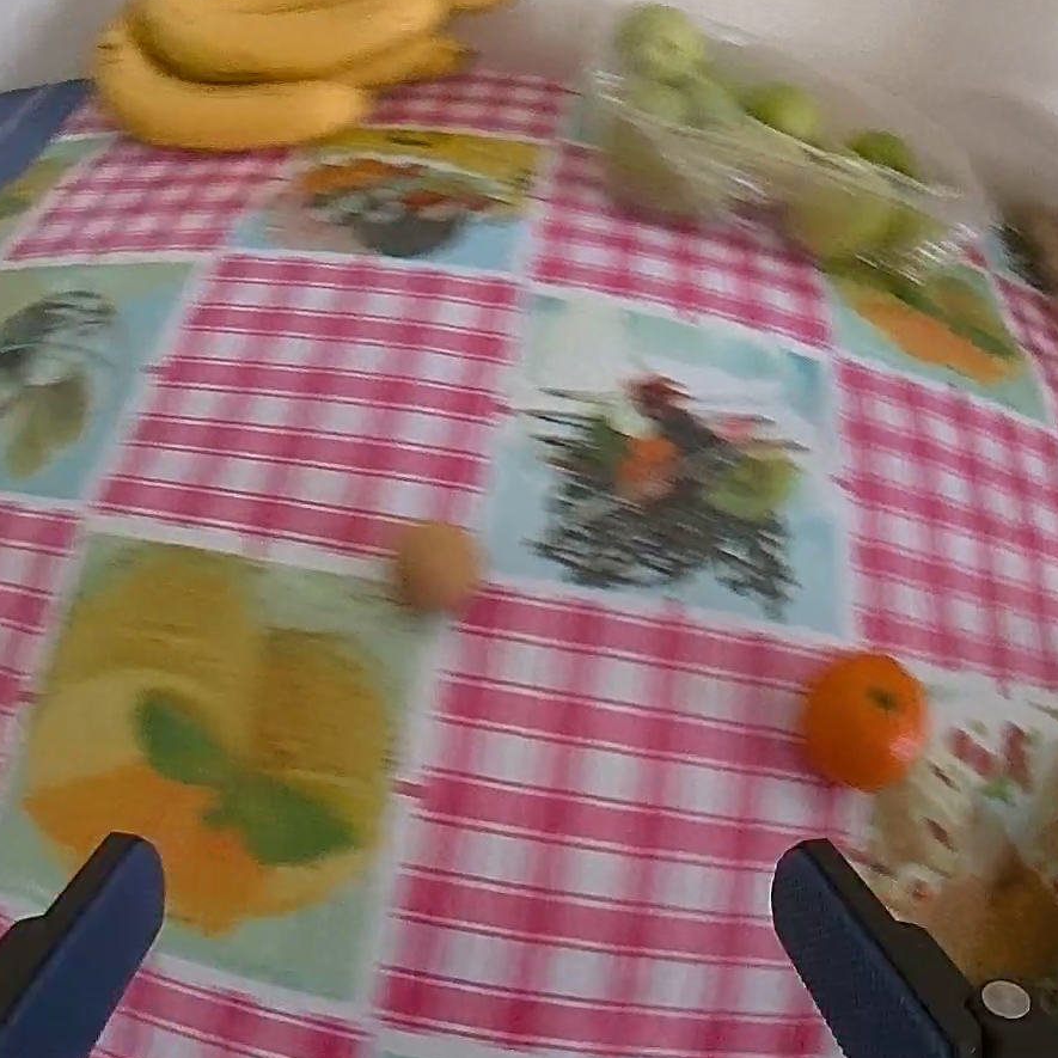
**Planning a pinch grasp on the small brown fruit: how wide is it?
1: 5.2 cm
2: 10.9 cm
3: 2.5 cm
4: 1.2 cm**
3

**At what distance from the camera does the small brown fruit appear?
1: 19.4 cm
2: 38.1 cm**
1

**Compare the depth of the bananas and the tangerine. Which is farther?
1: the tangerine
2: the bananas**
2

